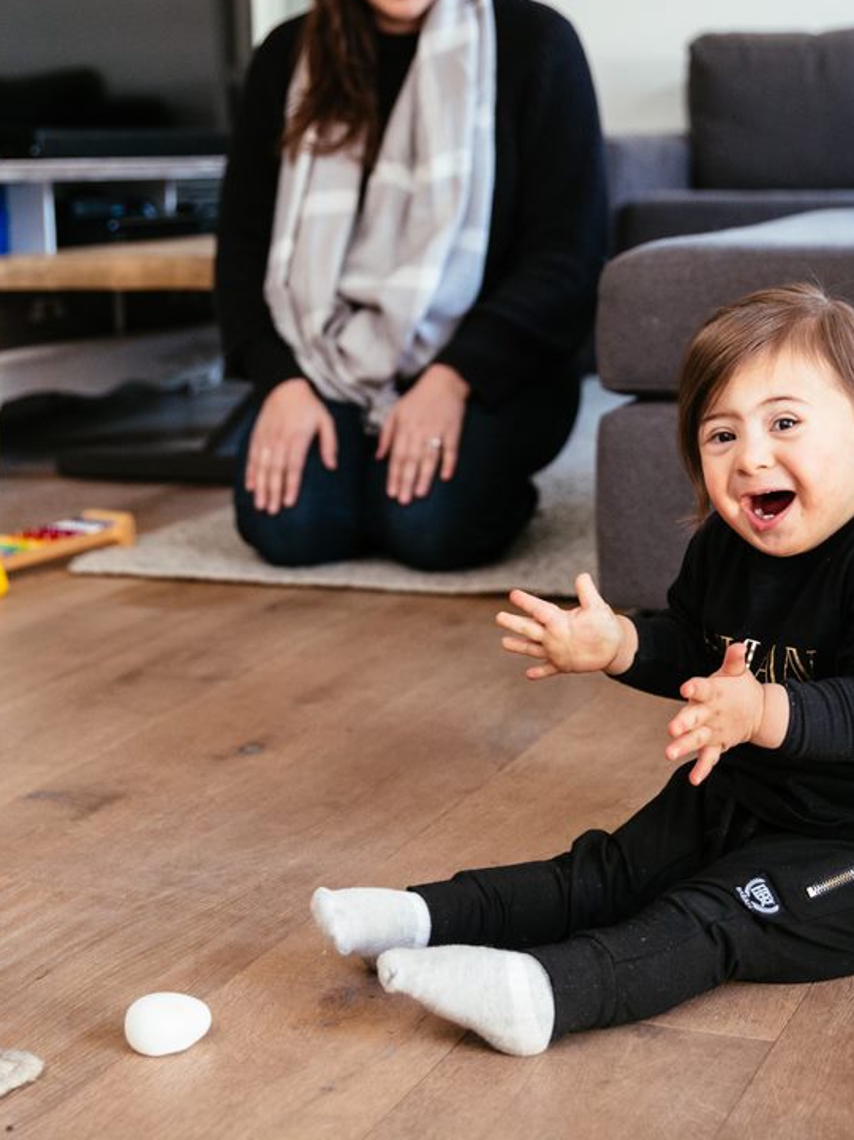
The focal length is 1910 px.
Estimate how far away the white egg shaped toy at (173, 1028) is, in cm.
109.8
